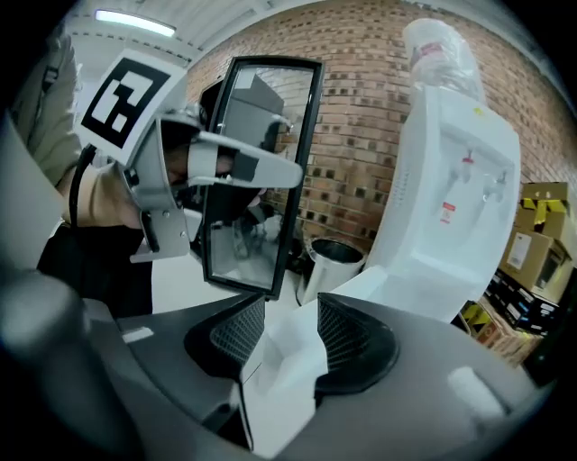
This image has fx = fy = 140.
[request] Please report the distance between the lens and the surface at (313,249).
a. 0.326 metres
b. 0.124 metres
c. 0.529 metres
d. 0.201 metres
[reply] c
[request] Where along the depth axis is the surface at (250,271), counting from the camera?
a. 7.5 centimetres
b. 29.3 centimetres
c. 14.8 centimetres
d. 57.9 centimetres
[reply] d
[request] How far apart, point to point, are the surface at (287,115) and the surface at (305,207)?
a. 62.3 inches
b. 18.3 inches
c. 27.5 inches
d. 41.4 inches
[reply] b
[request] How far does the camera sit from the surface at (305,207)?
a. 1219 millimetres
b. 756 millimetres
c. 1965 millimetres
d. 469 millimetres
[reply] b
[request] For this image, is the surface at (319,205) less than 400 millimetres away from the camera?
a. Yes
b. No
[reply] b
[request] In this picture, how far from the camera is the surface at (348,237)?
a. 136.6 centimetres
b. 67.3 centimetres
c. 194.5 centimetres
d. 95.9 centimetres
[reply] b
